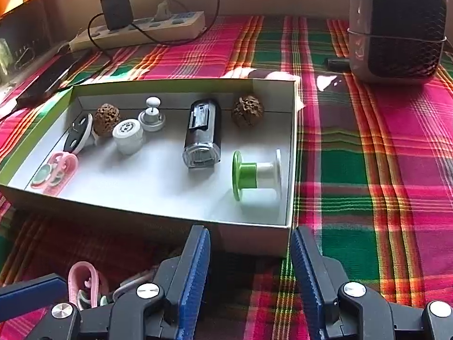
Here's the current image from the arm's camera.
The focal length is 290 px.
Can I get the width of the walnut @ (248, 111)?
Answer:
Approximately 2.8 cm
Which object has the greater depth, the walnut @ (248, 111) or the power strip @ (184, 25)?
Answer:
The power strip
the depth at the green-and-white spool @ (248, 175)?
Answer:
Approximately 18.3 cm
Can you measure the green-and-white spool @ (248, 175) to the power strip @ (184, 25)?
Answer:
Approximately 33.1 cm
